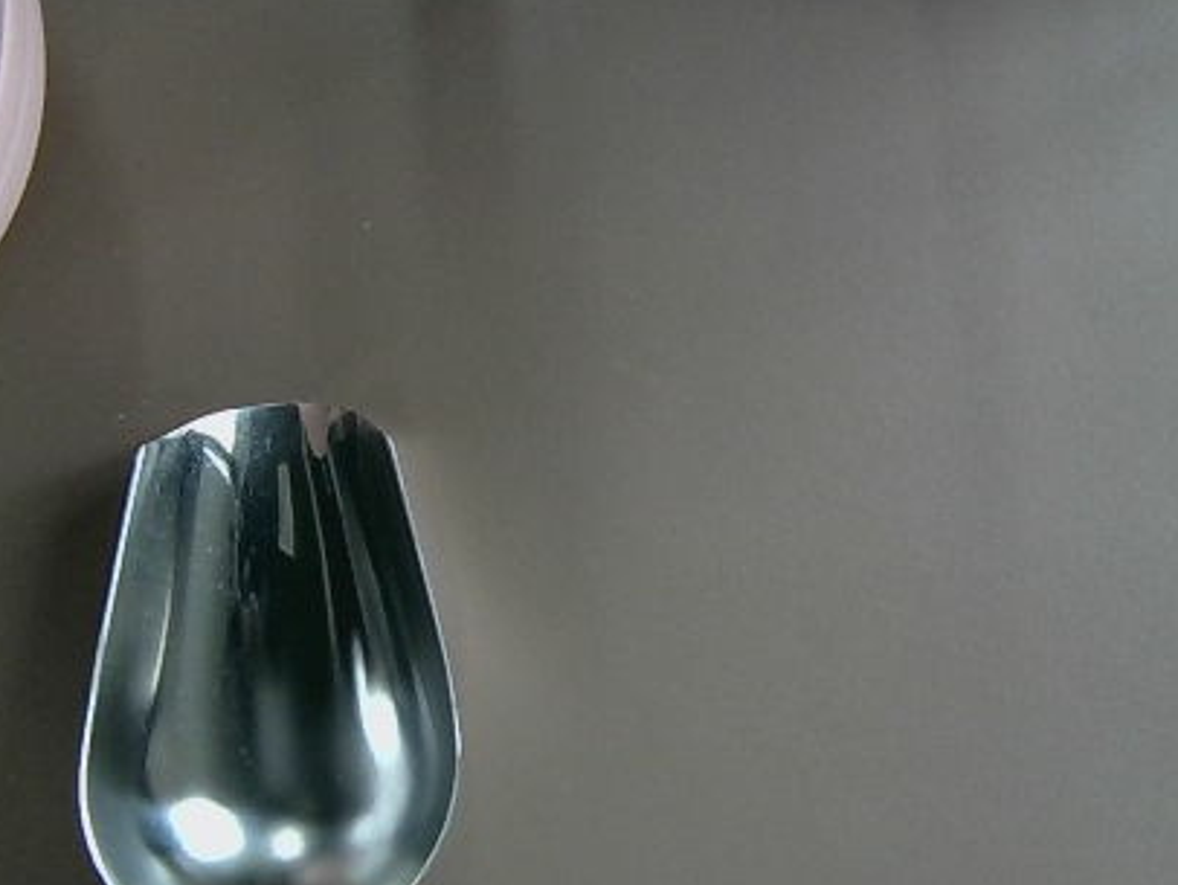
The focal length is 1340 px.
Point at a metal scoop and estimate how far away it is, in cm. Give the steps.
Pixel: (268, 686)
Opposite edges: (83, 747), (454, 800)
Apparent span = sqrt((454 - 83)**2 + (800 - 747)**2) = 375 px
True span ~ 9.8 cm
Distance from the camera = focal length * true span / apparent span = 1340 * 9.8 / 375 = 35.0 cm
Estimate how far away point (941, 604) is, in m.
0.39
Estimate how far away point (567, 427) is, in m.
0.39
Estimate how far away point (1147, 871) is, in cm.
39.3
